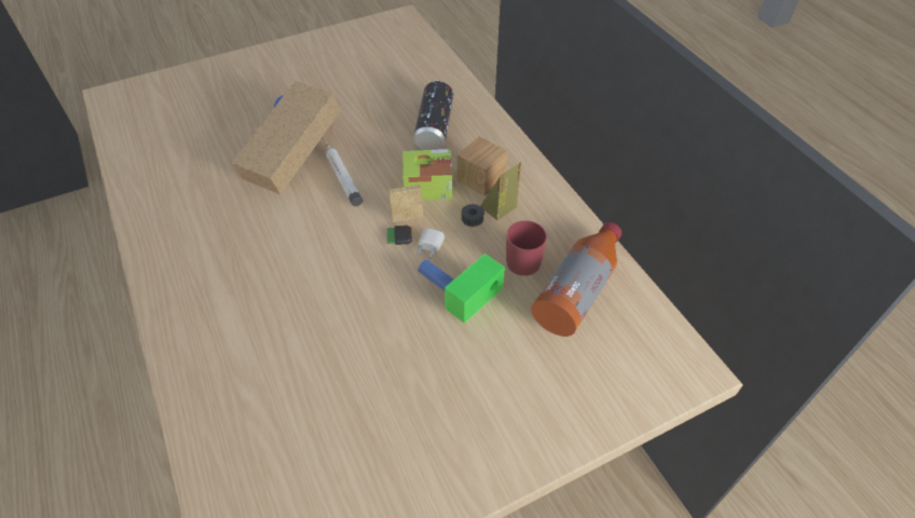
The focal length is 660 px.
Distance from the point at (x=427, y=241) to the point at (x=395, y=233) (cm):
6 cm
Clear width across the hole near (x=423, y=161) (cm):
3 cm
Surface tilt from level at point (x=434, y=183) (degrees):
90 deg
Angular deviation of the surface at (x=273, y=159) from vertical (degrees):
78 deg
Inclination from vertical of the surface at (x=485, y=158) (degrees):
90 deg
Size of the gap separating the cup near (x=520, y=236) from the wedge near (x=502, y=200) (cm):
6 cm
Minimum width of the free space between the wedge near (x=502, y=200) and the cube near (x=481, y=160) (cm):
1 cm
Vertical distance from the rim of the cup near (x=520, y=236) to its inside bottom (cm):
6 cm
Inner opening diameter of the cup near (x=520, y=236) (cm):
5 cm
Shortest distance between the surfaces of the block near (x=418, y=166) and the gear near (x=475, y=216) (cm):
4 cm
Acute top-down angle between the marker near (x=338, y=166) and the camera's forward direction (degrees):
26 deg
